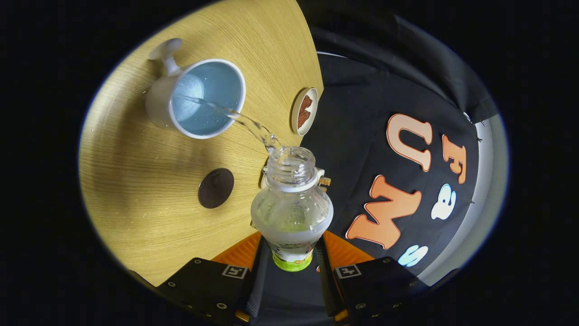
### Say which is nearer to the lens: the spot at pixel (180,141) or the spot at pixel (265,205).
Pretty sure it's the spot at pixel (265,205).

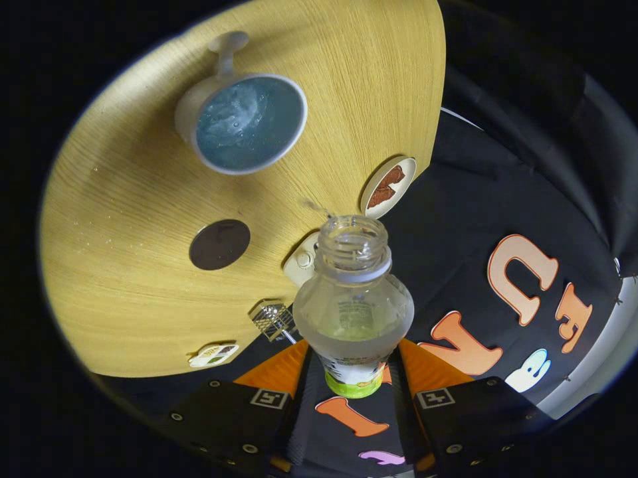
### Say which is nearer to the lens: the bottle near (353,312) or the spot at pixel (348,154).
Pretty sure it's the bottle near (353,312).

